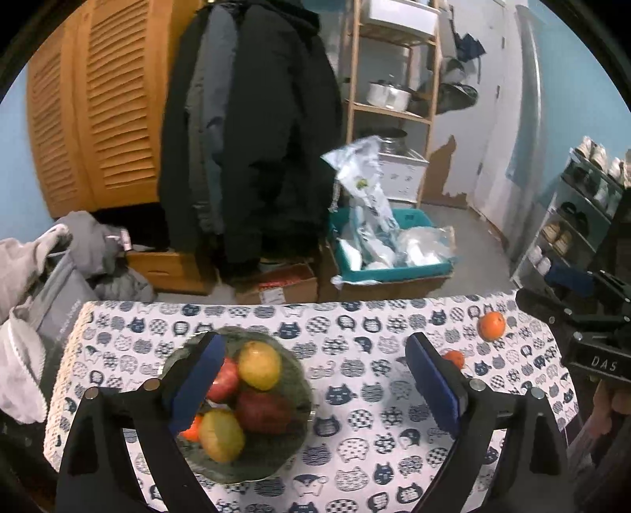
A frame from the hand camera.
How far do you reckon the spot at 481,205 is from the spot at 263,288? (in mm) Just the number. 1825
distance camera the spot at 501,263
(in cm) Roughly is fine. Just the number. 124
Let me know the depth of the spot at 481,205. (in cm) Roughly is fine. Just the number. 160
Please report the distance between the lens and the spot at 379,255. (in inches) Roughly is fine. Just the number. 25
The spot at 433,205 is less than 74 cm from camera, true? No
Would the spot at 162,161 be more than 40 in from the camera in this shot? No
